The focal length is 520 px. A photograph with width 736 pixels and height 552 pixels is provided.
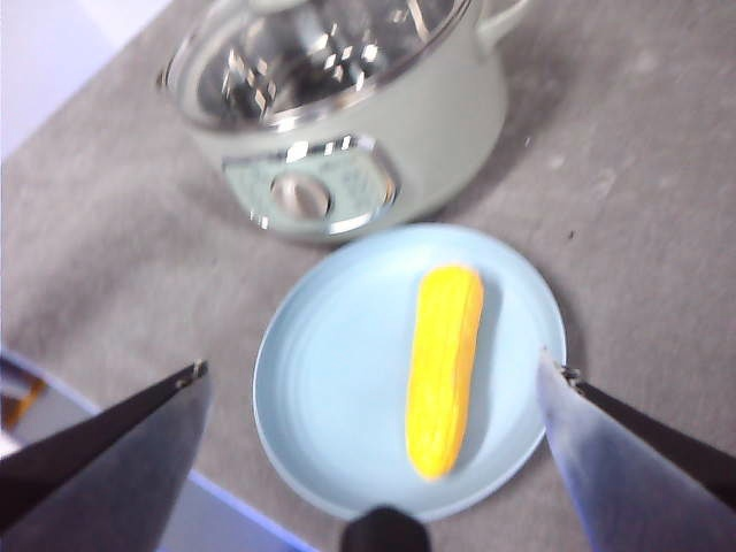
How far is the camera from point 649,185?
1.188 feet

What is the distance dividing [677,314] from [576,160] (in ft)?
0.474

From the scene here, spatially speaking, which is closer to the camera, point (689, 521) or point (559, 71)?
point (689, 521)

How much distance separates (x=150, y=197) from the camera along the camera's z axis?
1.827 ft

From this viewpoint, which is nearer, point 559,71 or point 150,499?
point 150,499

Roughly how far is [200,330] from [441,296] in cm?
21.3

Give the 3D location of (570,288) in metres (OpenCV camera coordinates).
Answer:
(0.126, 0.009, 0.338)

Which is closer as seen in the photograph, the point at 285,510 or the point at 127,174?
the point at 285,510

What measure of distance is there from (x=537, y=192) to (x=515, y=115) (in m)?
0.093

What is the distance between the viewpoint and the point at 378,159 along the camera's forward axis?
33.0cm

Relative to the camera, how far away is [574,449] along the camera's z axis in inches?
4.46

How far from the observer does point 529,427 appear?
0.941 feet

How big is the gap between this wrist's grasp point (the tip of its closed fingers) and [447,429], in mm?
161

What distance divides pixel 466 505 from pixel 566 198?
0.746 ft

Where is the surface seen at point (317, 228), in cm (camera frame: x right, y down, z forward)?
(-4.3, -3.3, 37.2)

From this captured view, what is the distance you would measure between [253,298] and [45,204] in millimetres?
367

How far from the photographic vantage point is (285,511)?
1.031ft

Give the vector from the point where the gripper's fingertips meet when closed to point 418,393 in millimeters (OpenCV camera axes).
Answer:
(23, 42, 159)

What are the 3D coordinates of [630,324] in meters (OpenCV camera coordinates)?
(0.152, 0.030, 0.312)

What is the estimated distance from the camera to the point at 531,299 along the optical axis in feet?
1.072

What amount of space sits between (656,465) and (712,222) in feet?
0.991

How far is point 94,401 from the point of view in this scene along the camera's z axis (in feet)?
1.359

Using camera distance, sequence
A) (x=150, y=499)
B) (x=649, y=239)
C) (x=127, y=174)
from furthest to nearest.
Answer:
(x=127, y=174) > (x=649, y=239) > (x=150, y=499)

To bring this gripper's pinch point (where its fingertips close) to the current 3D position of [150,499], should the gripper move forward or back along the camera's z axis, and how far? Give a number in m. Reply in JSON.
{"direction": "back", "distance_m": 0.033}

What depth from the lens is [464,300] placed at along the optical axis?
316 millimetres

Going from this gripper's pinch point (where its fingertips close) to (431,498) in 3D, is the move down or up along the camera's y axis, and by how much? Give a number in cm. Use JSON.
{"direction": "down", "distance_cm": 9.6}

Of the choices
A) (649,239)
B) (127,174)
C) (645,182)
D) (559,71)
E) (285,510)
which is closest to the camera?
(285,510)
